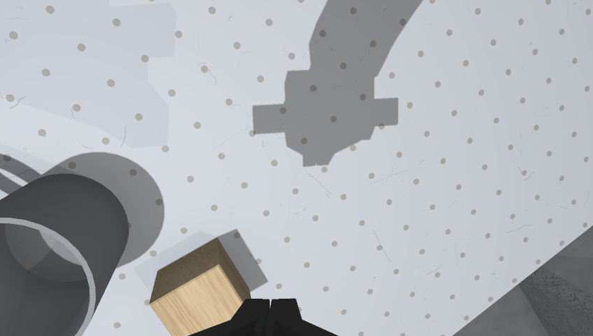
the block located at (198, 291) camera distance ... 292 millimetres
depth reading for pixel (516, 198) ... 395 millimetres
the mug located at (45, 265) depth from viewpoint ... 316 millimetres
